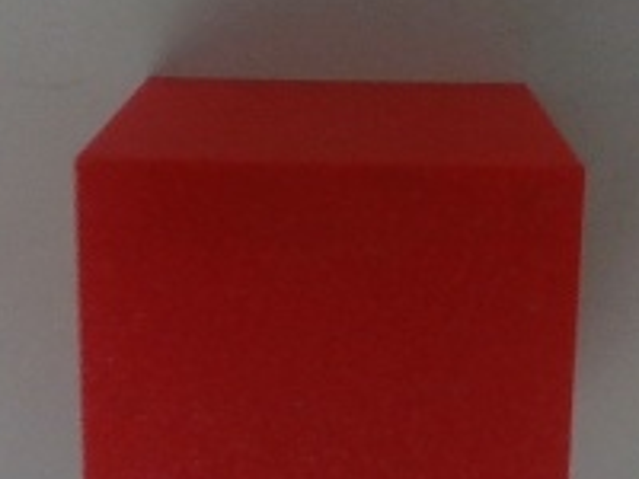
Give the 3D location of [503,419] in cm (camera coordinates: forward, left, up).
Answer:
(14.1, -1.8, -1.8)

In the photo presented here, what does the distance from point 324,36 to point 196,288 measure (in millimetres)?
53

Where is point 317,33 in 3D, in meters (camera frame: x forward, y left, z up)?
(0.180, 0.000, 0.026)

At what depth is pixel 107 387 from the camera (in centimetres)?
14.1

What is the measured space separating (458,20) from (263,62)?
25 mm

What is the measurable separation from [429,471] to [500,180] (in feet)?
0.097

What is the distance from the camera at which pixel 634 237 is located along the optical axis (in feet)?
0.609

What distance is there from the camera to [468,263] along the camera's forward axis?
13.8 cm

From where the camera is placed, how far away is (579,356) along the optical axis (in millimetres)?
189

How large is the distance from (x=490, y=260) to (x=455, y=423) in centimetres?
1.7

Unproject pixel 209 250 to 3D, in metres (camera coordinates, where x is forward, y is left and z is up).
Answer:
(0.138, 0.011, -0.001)

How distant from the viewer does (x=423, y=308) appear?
0.454 ft

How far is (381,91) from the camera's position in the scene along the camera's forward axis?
0.176 metres

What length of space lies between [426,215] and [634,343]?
63 millimetres

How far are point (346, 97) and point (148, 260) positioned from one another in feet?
0.139

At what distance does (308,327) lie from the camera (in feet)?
0.456

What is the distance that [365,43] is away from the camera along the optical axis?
180 mm

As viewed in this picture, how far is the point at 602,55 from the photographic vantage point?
0.180 metres
